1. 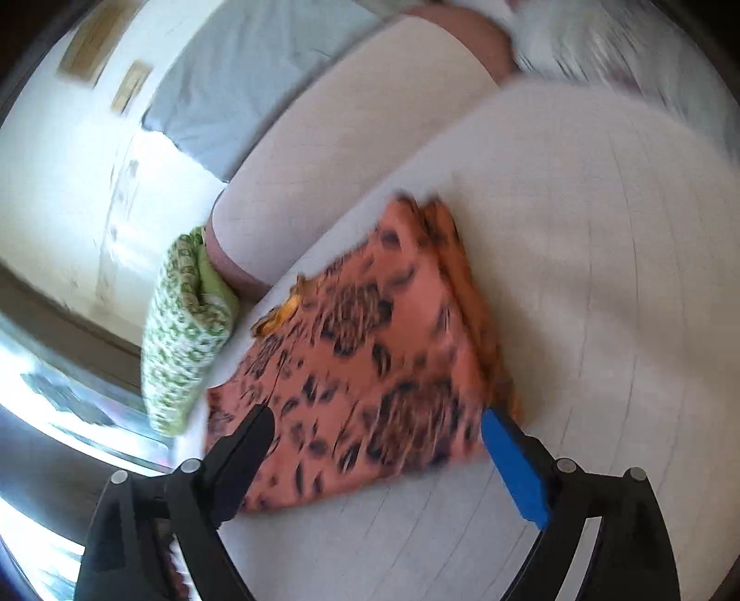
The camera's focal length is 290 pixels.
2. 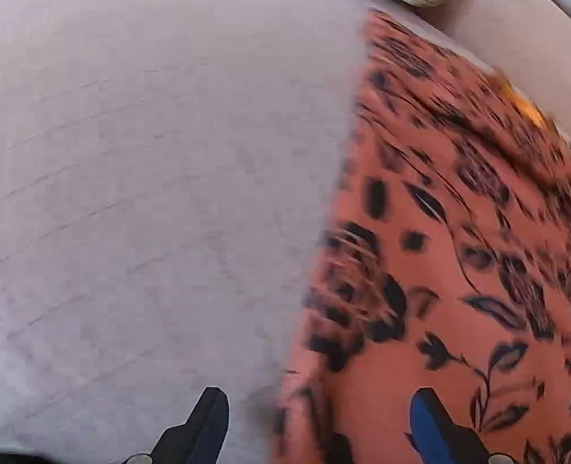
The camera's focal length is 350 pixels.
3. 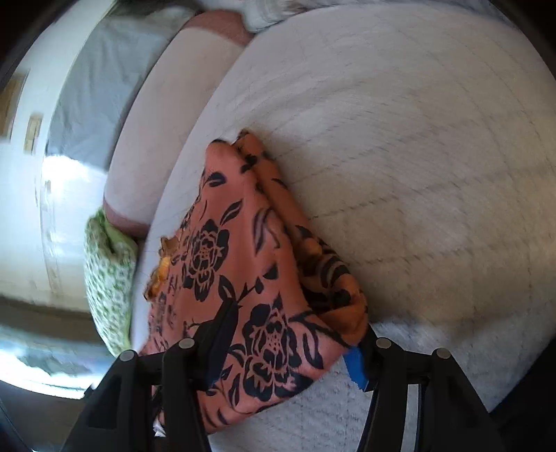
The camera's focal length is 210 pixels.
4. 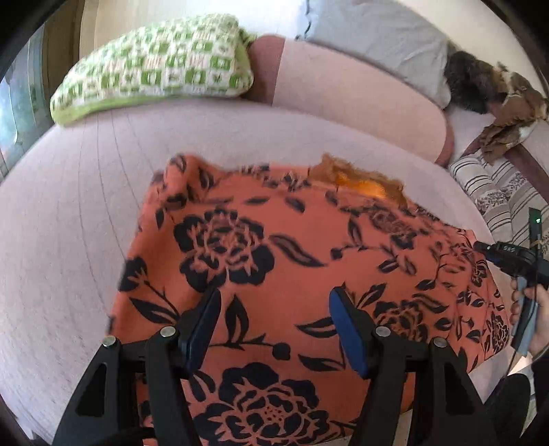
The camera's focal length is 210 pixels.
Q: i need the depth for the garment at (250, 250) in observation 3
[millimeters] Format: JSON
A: {"value_mm": 143}
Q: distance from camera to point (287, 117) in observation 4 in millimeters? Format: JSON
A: {"value_mm": 399}
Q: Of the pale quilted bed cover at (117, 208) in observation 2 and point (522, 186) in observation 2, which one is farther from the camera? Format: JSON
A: {"value": "point (522, 186) in observation 2"}
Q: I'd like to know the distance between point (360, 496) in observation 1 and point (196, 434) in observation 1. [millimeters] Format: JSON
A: {"value_mm": 571}
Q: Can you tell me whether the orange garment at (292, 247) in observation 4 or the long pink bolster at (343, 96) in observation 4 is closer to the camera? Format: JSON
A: {"value": "orange garment"}
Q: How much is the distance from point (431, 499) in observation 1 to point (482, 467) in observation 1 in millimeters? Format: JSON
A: {"value_mm": 40}
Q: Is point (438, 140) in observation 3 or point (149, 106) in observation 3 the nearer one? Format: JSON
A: {"value": "point (438, 140) in observation 3"}
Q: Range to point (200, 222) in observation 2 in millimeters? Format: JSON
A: {"value_mm": 148}
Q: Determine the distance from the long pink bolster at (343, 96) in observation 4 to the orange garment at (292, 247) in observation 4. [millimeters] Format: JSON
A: {"value_mm": 565}
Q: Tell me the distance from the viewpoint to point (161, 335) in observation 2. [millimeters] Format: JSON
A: {"value_mm": 117}
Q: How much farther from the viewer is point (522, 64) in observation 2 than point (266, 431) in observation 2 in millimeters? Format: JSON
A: {"value_mm": 384}
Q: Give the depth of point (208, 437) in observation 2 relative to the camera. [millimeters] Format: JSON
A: {"value_mm": 81}
